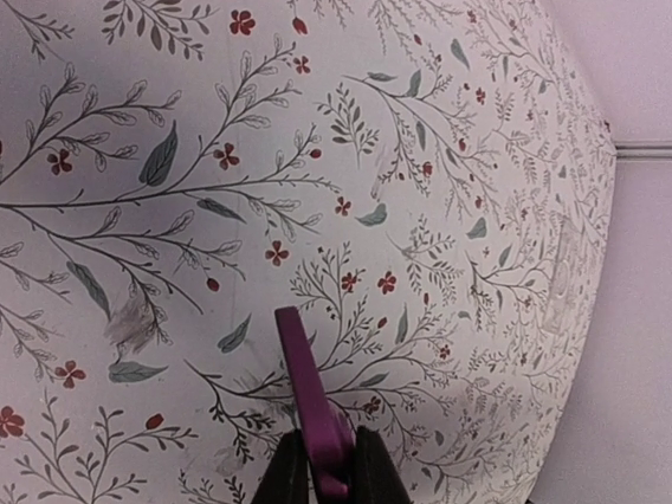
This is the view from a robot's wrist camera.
What's the camera's distance to the spot at pixel 111,408? Answer in cm.
17.8 cm

Depth order question: does the spot at pixel 573,136 come after the spot at pixel 118,69 going away from the camera? True or false?
true

Which is the far one, the spot at pixel 76,367 or the spot at pixel 443,421?
the spot at pixel 443,421

